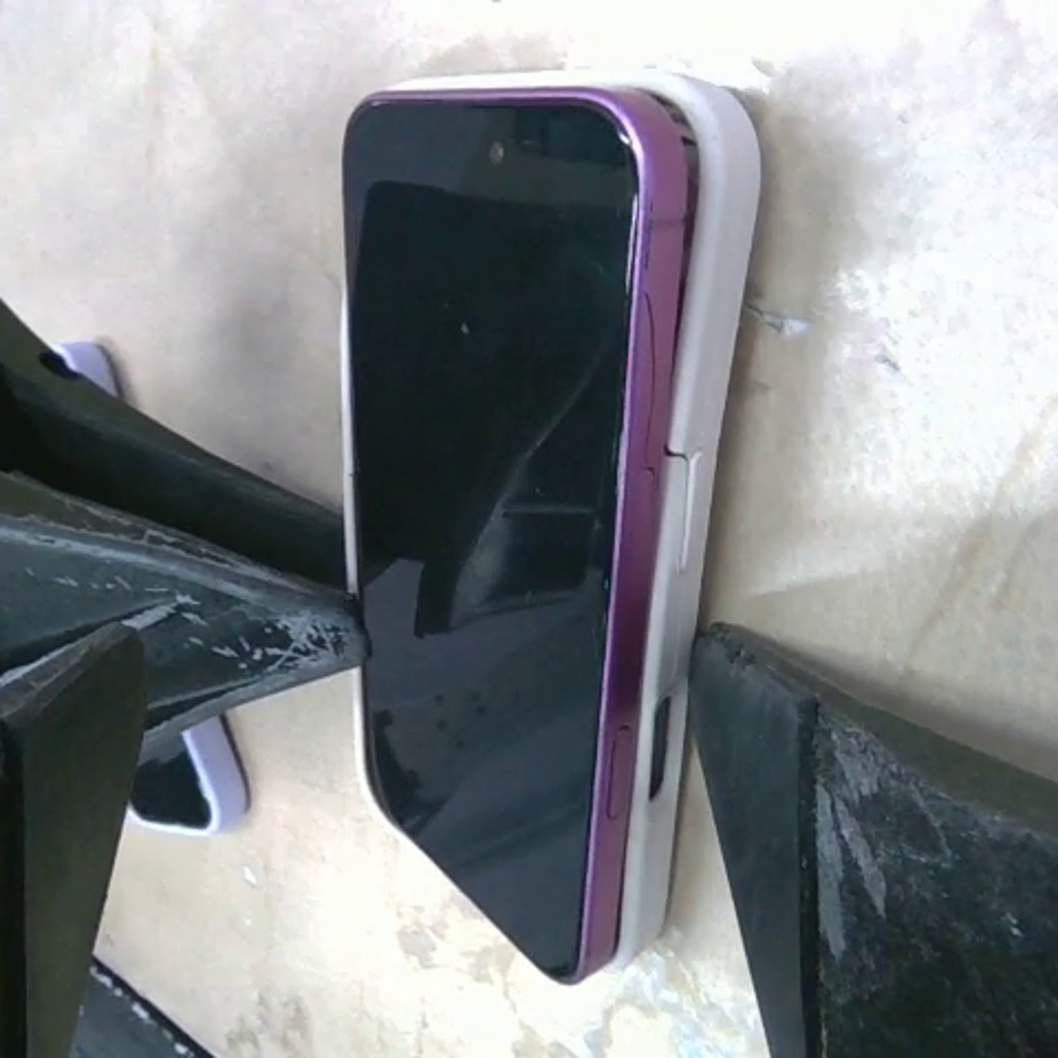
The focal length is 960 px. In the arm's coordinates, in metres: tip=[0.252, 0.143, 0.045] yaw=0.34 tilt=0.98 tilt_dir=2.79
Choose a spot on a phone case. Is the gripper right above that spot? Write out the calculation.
Phone case: pixel (704, 100)
Where the gripper would land: (476, 620)
Error right in the image ≈ 0.028 m
Error up in the image ≈ 0.077 m
Image right, in the arm's axes = (cos(yaw), sin(yaw)) = (cos(0.34), sin(0.34)) = (0.943, 0.333)
Image up, in the arm's axes = (-sin(yaw), cos(yaw)) = (-0.333, 0.943)
Move = error right × image right + error up × image up = 0.028 × (0.943, 0.333) + 0.077 × (-0.333, 0.943) = (0.001, 0.082) m
Target = tip + move = (0.252, 0.143) + (0.001, 0.082) = (0.253, 0.225) m
Length of the move = √(0.001² + 0.082²) = 0.082 m
Lined up (within 0.02 m)? 0.082 ≥ 0.02, so no
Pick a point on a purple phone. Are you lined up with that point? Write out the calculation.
Purple phone: pixel (516, 186)
Where the gripper would land: (476, 620)
Error right in the image ≈ 0.009 m
Error up in the image ≈ 0.067 m
Image right, in the arm's axes = (cos(yaw), sin(yaw)) = (cos(0.34), sin(0.34)) = (0.943, 0.333)
Image up, in the arm's axes = (-sin(yaw), cos(yaw)) = (-0.333, 0.943)
Move = error right × image right + error up × image up = 0.009 × (0.943, 0.333) + 0.067 × (-0.333, 0.943) = (-0.014, 0.066) m
Target = tip + move = (0.252, 0.143) + (-0.014, 0.066) = (0.238, 0.209) m
Length of the move = √((-0.014)² + 0.066²) = 0.067 m
Lined up (within 0.02 m)? 0.067 ≥ 0.02, so no
